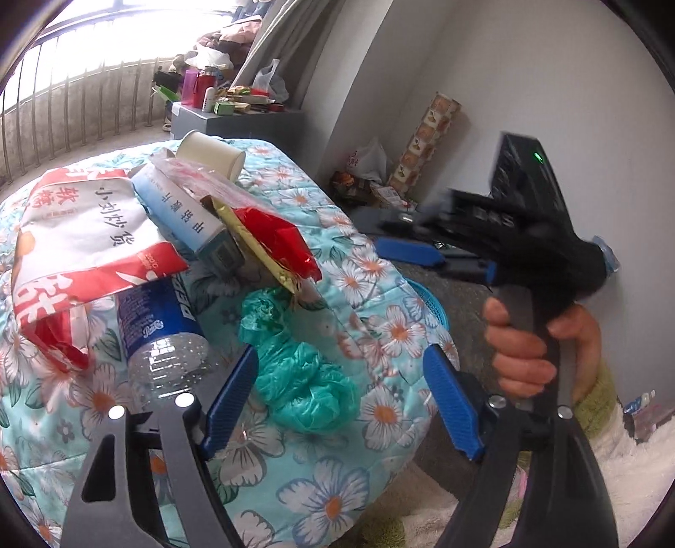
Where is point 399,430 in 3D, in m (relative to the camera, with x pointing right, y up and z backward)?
(0.053, -0.127, -0.196)

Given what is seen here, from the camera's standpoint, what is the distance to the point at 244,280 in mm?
236

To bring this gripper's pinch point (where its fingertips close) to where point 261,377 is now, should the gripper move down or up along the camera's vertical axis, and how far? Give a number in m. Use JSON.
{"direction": "down", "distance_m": 0.026}

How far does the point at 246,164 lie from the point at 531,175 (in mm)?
422

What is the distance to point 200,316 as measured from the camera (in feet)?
0.643

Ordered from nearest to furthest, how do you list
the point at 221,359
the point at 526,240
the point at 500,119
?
the point at 526,240
the point at 221,359
the point at 500,119

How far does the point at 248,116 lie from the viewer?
84.8cm

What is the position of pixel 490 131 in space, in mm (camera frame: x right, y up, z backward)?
(929, 932, -1175)

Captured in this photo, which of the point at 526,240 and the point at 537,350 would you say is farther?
the point at 537,350

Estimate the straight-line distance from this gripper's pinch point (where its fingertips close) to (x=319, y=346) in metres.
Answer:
0.097

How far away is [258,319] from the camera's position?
0.172m

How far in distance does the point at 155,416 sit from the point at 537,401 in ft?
0.696

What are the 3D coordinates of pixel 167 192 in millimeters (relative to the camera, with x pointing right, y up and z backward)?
(-147, 79, -178)

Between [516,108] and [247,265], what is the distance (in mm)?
1720

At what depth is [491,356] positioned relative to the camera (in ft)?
3.453

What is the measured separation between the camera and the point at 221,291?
8.62 inches

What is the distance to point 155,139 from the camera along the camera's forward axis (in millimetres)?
1271

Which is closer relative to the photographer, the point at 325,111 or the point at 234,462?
the point at 234,462

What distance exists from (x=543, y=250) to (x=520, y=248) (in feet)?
0.045

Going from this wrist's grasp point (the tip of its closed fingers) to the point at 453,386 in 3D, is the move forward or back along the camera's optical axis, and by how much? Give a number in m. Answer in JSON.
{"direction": "back", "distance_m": 0.045}

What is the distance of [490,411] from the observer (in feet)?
0.224

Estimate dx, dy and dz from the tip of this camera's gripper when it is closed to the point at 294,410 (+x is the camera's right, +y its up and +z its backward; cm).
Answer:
(-2.7, -4.4, -1.8)

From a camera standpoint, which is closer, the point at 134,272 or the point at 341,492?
the point at 134,272

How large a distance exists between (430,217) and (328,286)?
155mm

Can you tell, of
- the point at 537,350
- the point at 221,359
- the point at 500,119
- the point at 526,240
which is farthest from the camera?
the point at 500,119

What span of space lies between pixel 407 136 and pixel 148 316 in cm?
181.2

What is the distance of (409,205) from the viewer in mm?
1455
